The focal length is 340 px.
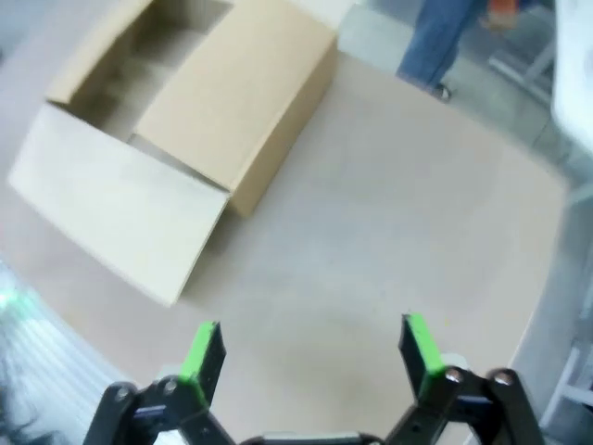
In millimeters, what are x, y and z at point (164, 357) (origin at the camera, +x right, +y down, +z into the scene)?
(-184, 172, 406)

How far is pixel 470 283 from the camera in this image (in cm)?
40.2

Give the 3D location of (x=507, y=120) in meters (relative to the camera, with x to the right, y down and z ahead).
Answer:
(0.950, -0.500, 1.294)

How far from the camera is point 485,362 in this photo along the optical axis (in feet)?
1.247

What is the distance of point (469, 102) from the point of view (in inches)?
51.79

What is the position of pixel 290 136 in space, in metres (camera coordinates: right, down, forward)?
(-0.013, -0.117, 0.412)

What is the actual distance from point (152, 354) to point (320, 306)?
239 mm

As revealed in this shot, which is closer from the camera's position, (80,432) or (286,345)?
(286,345)

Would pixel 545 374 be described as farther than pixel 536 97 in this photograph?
No

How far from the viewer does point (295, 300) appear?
41.0 cm

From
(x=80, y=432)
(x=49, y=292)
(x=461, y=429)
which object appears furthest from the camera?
(x=80, y=432)

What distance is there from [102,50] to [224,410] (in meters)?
0.552

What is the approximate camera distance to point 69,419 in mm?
523

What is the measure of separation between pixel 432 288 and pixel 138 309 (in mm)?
394

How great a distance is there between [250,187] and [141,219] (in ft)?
0.417

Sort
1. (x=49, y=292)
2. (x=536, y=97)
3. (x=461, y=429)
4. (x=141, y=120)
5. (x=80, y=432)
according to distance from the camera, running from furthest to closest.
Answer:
(x=536, y=97) > (x=80, y=432) > (x=49, y=292) > (x=461, y=429) > (x=141, y=120)

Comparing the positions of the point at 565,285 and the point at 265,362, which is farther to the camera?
the point at 565,285

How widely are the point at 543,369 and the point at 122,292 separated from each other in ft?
5.019

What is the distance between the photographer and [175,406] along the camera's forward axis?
0.085 metres

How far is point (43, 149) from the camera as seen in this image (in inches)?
14.39

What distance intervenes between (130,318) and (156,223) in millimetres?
176

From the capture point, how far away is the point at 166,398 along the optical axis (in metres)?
0.088

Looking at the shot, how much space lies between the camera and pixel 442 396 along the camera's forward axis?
0.082 m
